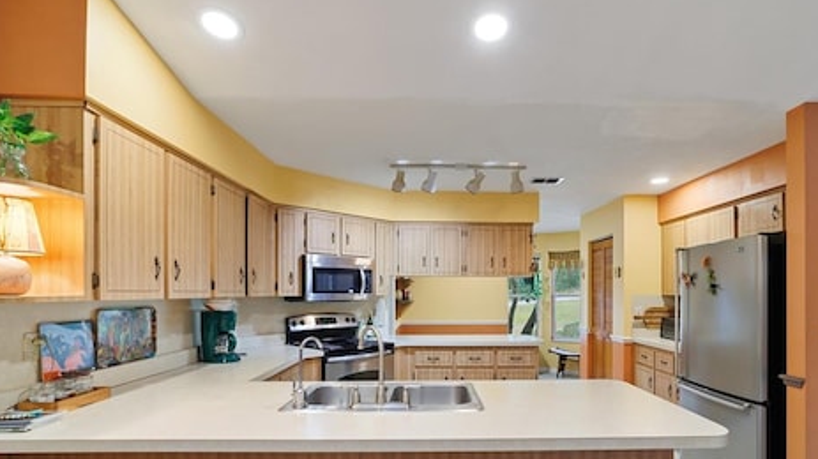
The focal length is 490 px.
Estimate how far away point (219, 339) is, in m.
3.492
